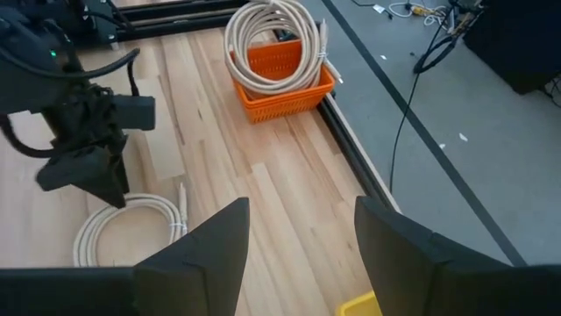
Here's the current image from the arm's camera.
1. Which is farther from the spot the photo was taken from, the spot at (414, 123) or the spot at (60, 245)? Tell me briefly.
It would be the spot at (414, 123).
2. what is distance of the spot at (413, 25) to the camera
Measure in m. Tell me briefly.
2.12 meters.
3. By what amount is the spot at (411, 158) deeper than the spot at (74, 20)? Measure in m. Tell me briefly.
Something like 1.06 meters.
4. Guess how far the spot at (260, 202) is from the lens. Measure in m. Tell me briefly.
The spot at (260, 202) sits about 0.42 meters away.
